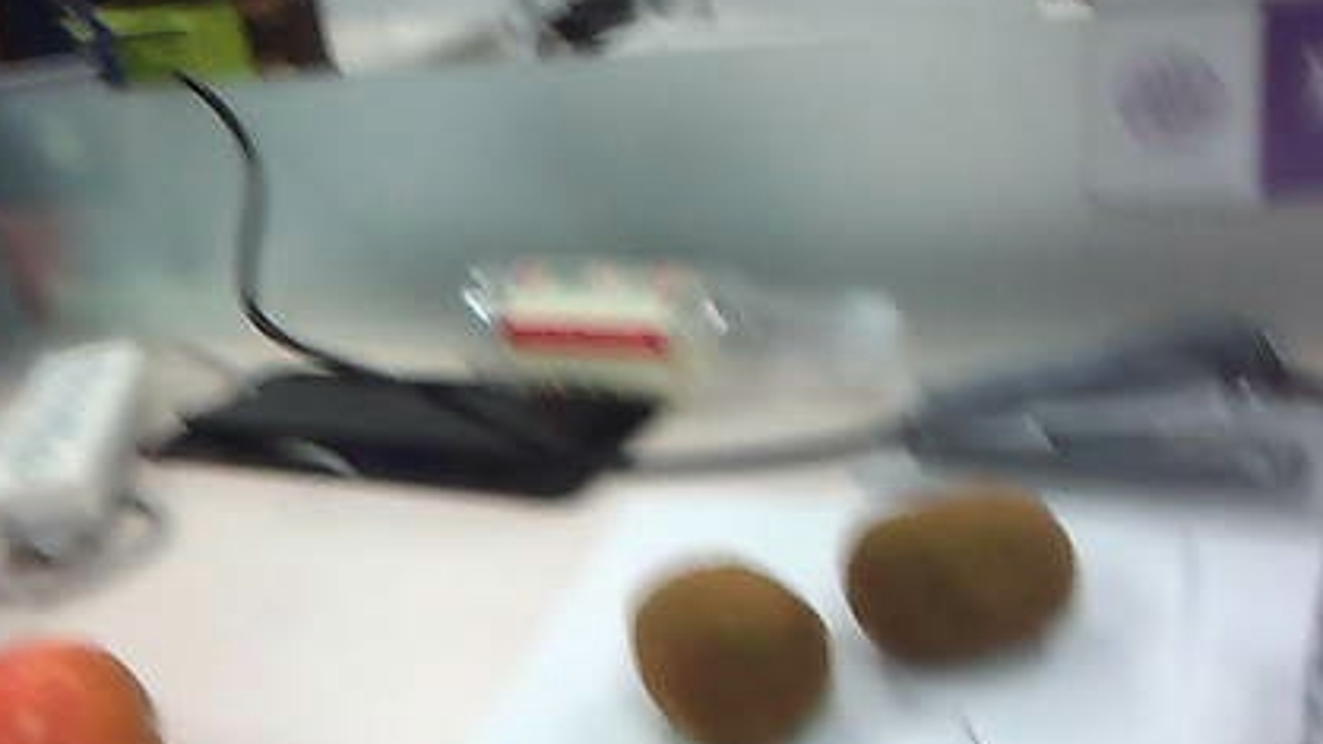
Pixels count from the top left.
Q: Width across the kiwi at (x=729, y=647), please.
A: 60 mm.
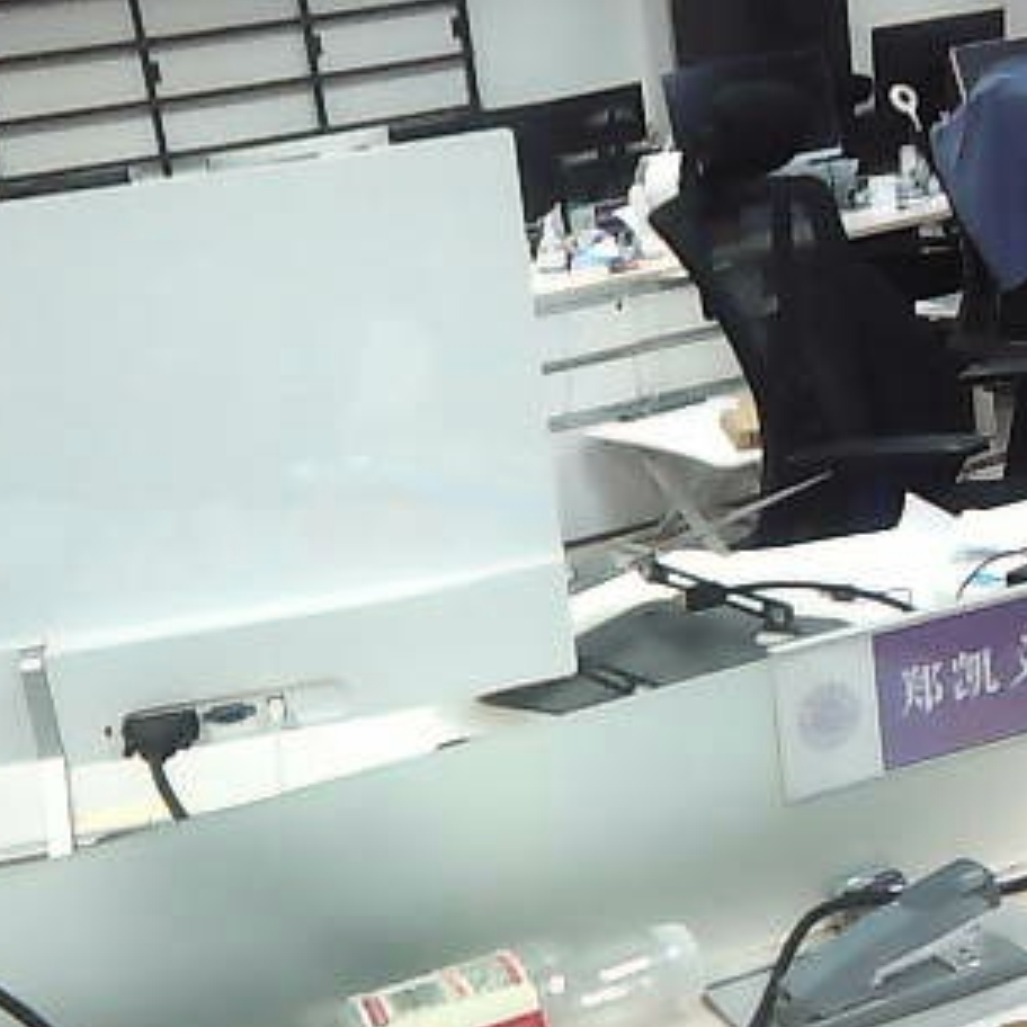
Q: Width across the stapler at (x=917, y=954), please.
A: 52 mm.
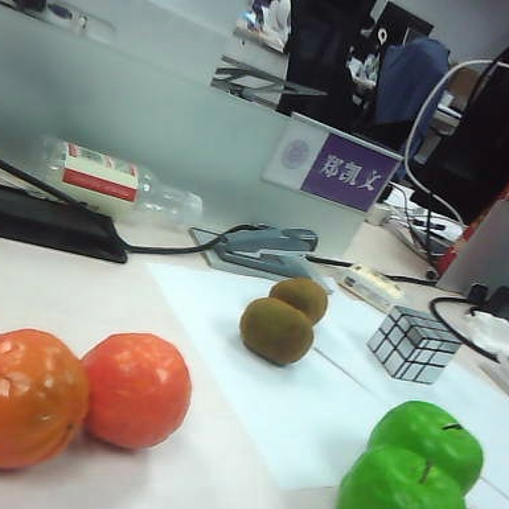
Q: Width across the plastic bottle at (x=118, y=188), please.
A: 61 mm.
